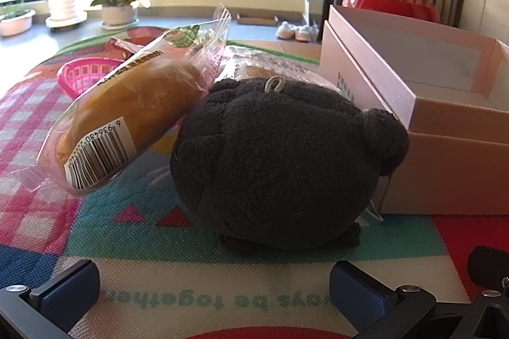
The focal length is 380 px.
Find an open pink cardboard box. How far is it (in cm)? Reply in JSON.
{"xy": [477, 125], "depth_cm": 14.6}
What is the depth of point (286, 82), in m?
0.137
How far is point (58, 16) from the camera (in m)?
2.446
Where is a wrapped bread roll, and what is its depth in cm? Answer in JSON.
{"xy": [135, 110], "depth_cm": 14.1}
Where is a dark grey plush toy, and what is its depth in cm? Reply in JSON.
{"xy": [280, 161], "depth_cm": 13.2}
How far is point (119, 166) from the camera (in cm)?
14.6
